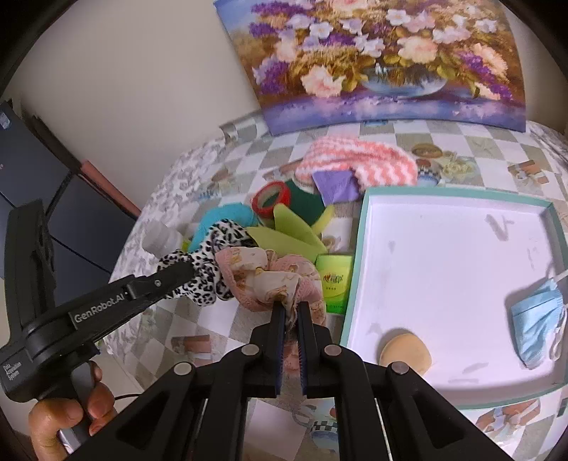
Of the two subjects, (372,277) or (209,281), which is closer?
(209,281)

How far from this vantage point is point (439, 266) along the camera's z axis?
19.3 centimetres

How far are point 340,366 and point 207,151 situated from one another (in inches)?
26.94

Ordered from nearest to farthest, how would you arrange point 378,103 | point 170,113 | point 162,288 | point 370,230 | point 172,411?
point 172,411 → point 162,288 → point 370,230 → point 378,103 → point 170,113

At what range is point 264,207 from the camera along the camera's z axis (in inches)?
11.26

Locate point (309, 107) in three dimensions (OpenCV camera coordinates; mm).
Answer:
(44, -293, 378)

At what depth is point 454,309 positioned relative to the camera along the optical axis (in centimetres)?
16.7

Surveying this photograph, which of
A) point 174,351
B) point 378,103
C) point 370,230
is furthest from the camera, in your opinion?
point 378,103

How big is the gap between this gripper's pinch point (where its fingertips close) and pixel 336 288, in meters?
0.097

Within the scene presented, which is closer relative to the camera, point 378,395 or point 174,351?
point 378,395

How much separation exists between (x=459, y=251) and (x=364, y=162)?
157 mm

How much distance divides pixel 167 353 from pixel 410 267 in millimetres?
375

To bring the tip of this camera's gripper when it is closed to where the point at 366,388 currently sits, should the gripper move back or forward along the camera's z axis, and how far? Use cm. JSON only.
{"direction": "back", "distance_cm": 7.4}

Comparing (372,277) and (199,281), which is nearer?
(199,281)

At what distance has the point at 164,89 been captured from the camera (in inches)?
18.91

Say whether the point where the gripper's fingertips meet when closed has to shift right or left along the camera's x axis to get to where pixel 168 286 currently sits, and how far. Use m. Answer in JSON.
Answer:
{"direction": "left", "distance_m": 0.089}

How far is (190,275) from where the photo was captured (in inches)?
6.66

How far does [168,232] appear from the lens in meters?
0.296

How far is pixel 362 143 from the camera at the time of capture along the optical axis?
0.837 feet

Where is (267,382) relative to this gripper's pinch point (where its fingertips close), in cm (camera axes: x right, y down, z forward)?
(-0.8, 0.9, -6.5)

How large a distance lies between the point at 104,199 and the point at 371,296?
5.332ft

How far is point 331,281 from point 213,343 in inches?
7.23

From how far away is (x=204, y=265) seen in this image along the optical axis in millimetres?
178

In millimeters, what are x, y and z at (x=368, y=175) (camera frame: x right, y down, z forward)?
(94, -87, 233)

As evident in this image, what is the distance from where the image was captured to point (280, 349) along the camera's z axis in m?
0.080

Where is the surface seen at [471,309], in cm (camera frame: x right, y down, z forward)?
(18.6, 6.0, 15.7)

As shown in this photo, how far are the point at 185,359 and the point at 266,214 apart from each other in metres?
0.248
